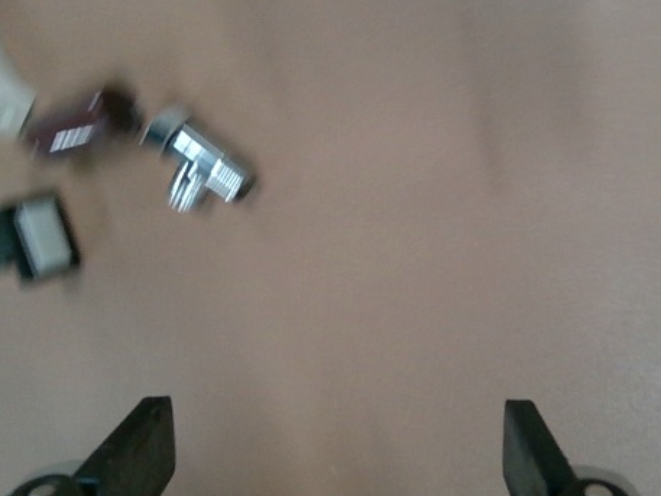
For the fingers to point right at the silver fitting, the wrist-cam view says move up.
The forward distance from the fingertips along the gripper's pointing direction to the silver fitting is 12.7 centimeters.
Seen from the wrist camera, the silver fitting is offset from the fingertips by 7.5 centimeters left.
